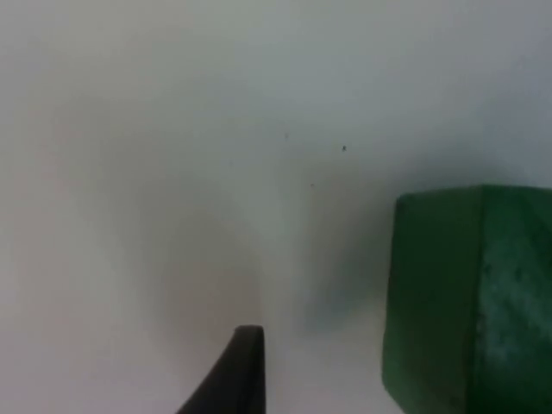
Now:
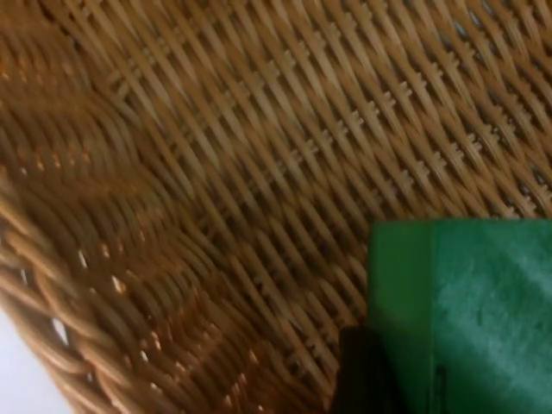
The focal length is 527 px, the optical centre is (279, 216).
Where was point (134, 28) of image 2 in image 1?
out of view
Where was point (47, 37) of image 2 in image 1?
out of view
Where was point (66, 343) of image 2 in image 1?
out of view
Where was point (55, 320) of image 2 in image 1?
out of view
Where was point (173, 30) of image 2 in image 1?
out of view
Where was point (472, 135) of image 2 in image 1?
out of view
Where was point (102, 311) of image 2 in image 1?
out of view
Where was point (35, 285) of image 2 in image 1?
out of view
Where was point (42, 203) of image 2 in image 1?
out of view
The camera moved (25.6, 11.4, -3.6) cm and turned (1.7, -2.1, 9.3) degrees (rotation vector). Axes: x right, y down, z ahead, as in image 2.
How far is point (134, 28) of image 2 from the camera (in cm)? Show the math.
Same point in image 1: out of view, so can't triangulate
Depth by eye: about 15.9 cm
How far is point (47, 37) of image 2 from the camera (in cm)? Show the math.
Same point in image 1: out of view, so can't triangulate
Depth by eye: about 15.1 cm
